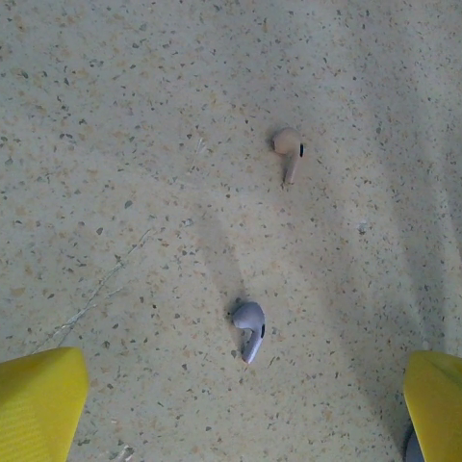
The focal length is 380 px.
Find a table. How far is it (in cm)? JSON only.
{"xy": [76, 144], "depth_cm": 17.7}
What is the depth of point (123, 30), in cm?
18.9
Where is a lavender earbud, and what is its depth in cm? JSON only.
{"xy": [249, 315], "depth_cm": 19.7}
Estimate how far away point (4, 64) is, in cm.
16.6
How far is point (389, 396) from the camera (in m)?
0.25
